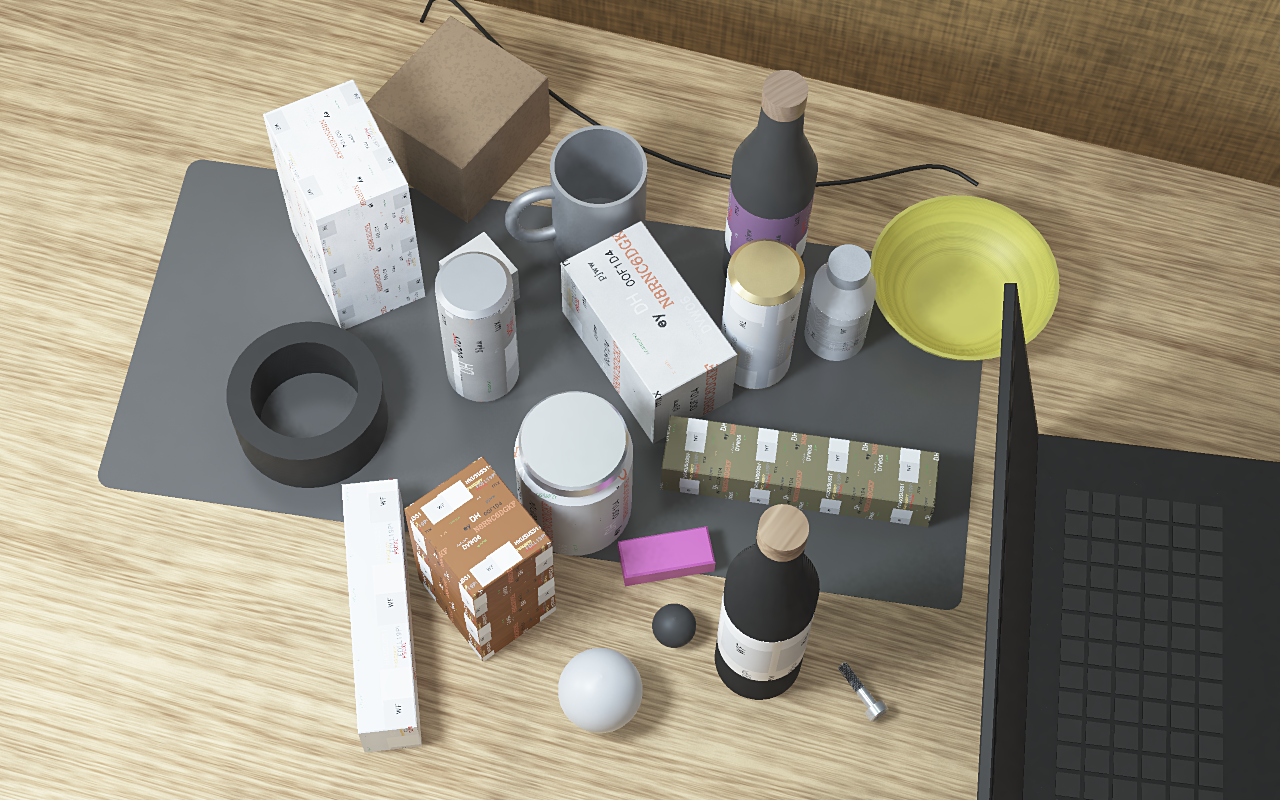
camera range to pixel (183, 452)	151 centimetres
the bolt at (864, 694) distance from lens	142 centimetres
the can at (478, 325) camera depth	142 centimetres
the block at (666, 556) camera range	146 centimetres
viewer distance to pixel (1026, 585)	141 centimetres
